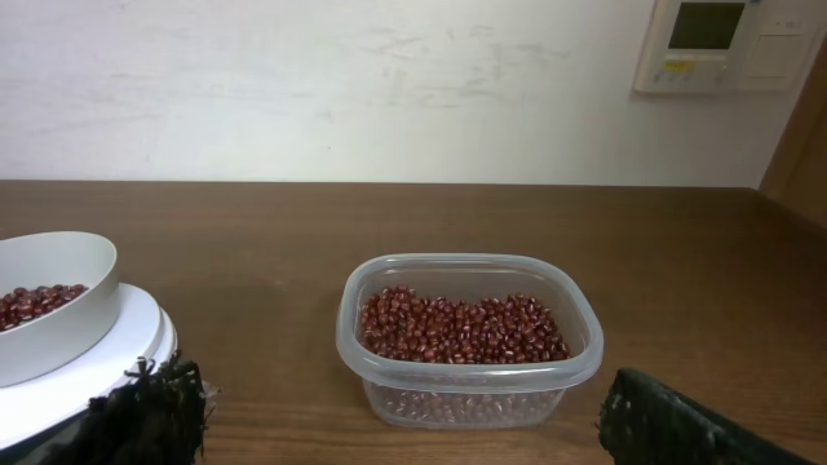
alignment offset from the tool axis to the bowl at [434, 395] - Right by 14 millimetres, then down by 115 millimetres.
forward reach from the jaw tips to the bowl at [434, 395] - 109 millimetres.
